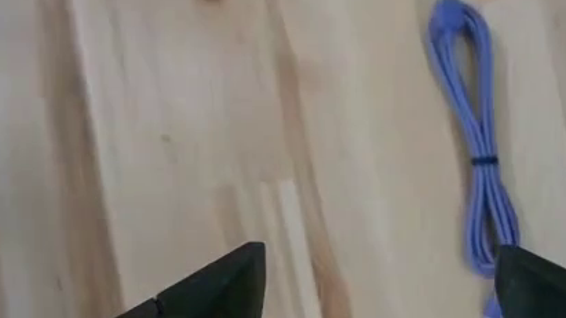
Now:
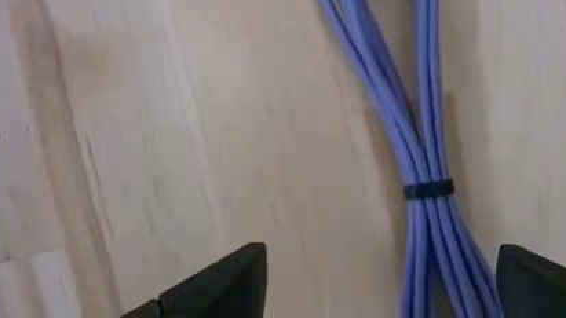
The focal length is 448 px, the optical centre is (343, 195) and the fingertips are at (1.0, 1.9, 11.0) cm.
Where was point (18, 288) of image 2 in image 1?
[269, 198]
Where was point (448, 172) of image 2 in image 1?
[495, 152]
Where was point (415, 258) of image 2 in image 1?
[477, 200]
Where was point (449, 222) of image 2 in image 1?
[495, 181]
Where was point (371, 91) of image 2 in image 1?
[455, 105]
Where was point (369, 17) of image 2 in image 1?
[458, 70]
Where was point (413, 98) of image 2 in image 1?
[476, 110]
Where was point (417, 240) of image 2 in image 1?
[479, 190]
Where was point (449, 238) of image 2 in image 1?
[495, 190]
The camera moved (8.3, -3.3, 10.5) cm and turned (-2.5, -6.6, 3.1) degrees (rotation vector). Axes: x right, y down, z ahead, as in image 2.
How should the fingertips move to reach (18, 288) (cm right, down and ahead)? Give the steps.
Same point in image 1: (269, 198)
Lens distortion: small
Without the rotation = (269, 198) rotated by (2.5, 6.6, -3.1) degrees = (321, 181)
Disparity in x = 321 − 18 = 303 px
Pixels from centre = 321 − 343 = -22 px
Depth = (focal length × move right − pixels from centre × move ahead) ÷ disparity = (448 × 8.3 − (-22) × 10.5) ÷ 303 = (3718.4 − (-231)) ÷ 303 = 3949.4 ÷ 303 = 13.0 cm
Right of the camera ≈ -9.6 cm
Down from the camera ≈ 2.7 cm
From the fingertips = (right, down, depth) − fingertips = (-9.6, 2.7, 13.0) − (1.0, 1.9, 11.0) = (-10.6, 0.8, 2.0) cm
Between the fingers? no
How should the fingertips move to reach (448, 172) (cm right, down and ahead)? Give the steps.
Same point in image 1: (495, 152)
Lens distortion: small
Without the rotation = (495, 152) rotated by (2.5, 6.6, -3.1) degrees = (553, 120)
Disparity in x = 553 − 448 = 105 px
Pixels from centre = 553 − 343 = 210 px
Depth = (focal length × move right − pixels from centre × move ahead) ÷ disparity = (448 × 8.3 − 210 × 10.5) ÷ 105 = (3718.4 − 2205) ÷ 105 = 1513.4 ÷ 105 = 14.4 cm
Right of the camera = (x − centre x) × depth ÷ focal length = (448 − 343) × 14.4 ÷ 448 = 3.4 cm
Down from the camera = (y − centre y) × depth ÷ focal length = (172 − 195) × 14.4 ÷ 448 = -0.7 cm
From the fingertips = (right, down, depth) − fingertips = (3.4, -0.7, 14.4) − (1.0, 1.9, 11.0) = (2.4, -2.6, 3.4) cm
Between the fingers? no
